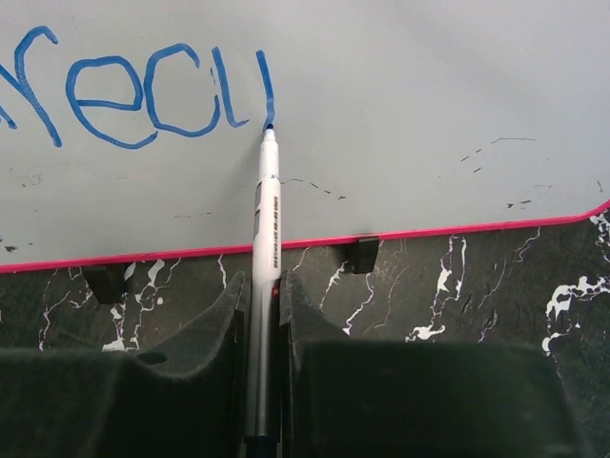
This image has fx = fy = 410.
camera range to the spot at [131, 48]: 14.8 cm
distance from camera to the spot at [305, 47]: 15.8 cm
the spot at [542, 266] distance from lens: 30.3 cm
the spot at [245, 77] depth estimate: 16.4 cm
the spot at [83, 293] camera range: 25.3 cm
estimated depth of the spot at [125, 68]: 15.3 cm
